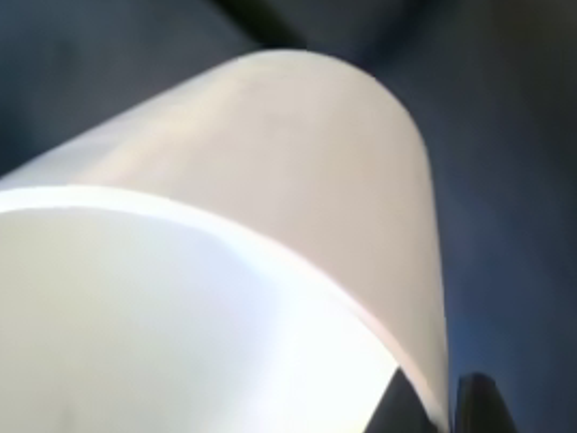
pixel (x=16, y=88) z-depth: 16.0 in
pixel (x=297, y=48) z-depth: 14.8 in
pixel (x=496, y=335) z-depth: 14.4 in
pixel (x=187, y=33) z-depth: 15.2 in
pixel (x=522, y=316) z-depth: 14.2 in
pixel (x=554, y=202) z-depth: 13.9 in
